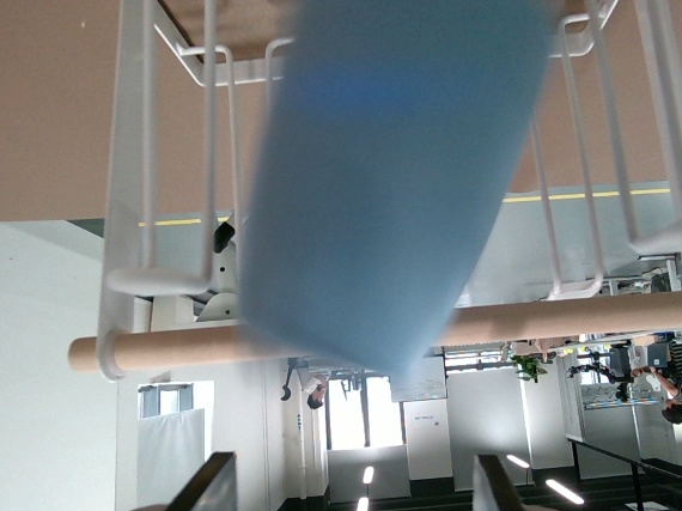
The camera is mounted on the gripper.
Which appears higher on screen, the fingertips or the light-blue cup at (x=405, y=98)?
The light-blue cup at (x=405, y=98).
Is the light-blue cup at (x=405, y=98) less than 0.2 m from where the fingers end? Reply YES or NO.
YES.
